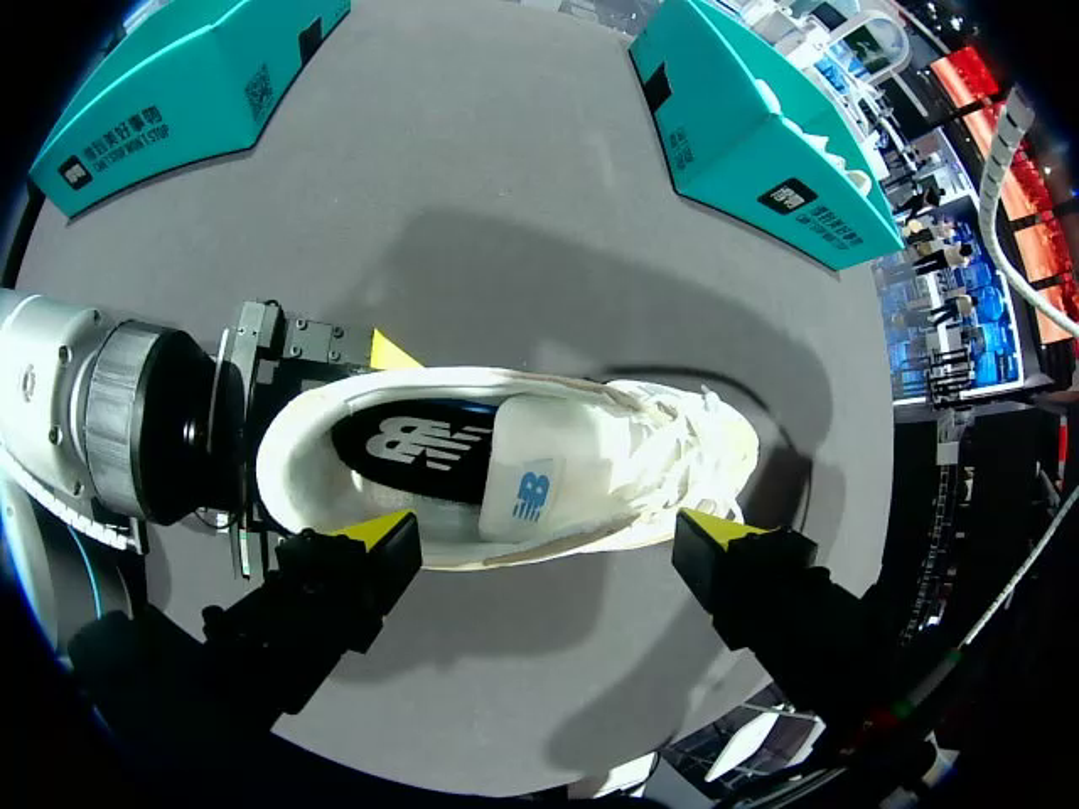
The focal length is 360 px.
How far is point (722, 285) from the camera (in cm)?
30.4
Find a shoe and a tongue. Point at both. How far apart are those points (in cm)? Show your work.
Shoe: at (518, 467), depth ~ 13.0 cm
Tongue: at (560, 450), depth ~ 13.6 cm
Offset across the image ~ 1.7 cm
Depth offset = 13.6 - 13.0 = 0.6 cm
Distance = sqrt(offset across the image**2 + depth offset**2) = sqrt(1.7**2 + 0.6**2) = 1.8 cm
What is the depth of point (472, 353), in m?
0.22
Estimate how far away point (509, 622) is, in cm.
20.7
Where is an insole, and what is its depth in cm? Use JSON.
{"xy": [425, 447], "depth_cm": 16.8}
